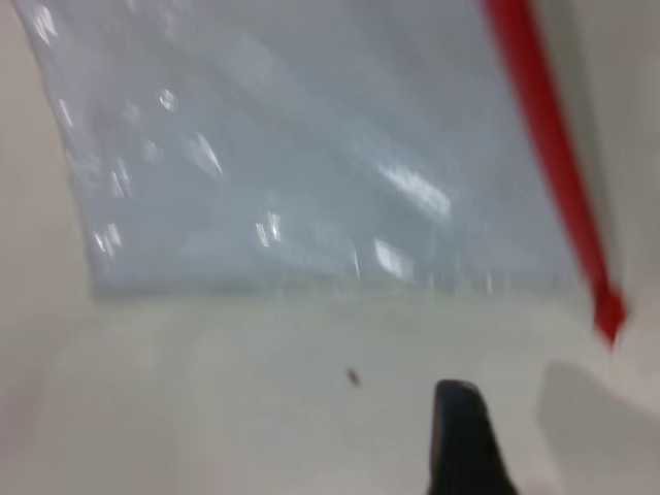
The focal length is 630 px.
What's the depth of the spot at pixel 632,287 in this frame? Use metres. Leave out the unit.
0.186
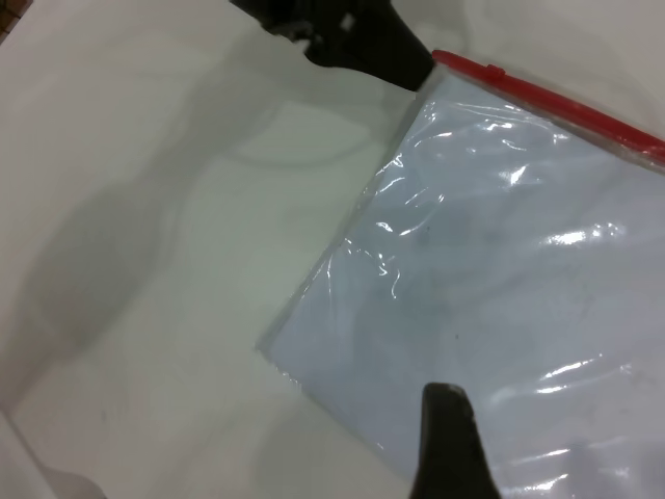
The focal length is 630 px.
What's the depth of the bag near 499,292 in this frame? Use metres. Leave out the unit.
0.357
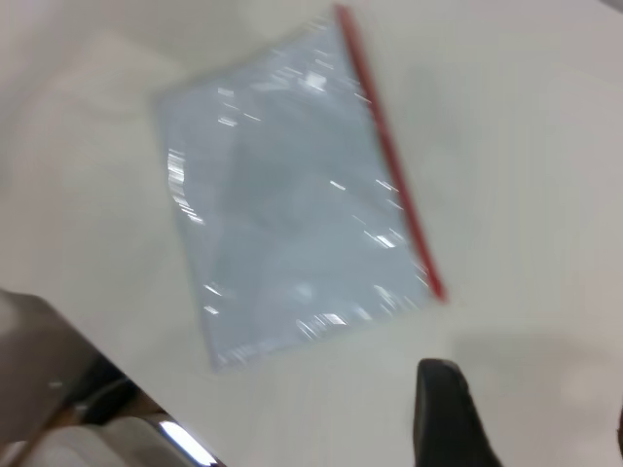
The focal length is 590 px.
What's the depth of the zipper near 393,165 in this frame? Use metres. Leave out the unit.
0.576
